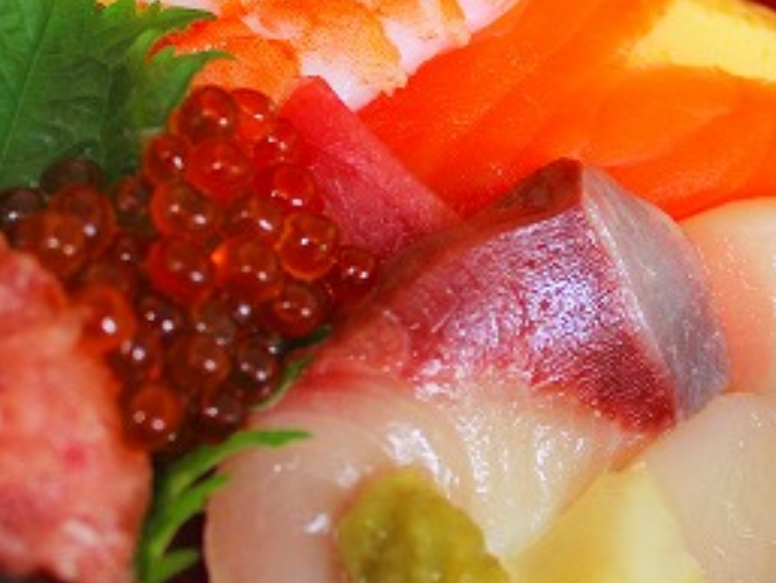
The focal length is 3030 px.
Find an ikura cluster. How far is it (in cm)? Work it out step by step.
Pixel: (194, 264)
Edge pixels: (185, 98), (209, 439)
Apparent size = sqrt((209 - 185)^2 + (439 - 98)^2) = 342 px
True size ≈ 4.4 cm
Depth = focal length * true size / apparent size = 3030 * 4.4 / 342 = 39.0 cm
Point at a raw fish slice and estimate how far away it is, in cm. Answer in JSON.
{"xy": [472, 394], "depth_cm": 39.6}
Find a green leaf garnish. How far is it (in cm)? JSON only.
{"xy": [179, 512], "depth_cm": 37.0}
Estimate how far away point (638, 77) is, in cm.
45.6
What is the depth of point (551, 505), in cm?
40.0
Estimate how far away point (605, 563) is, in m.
0.392
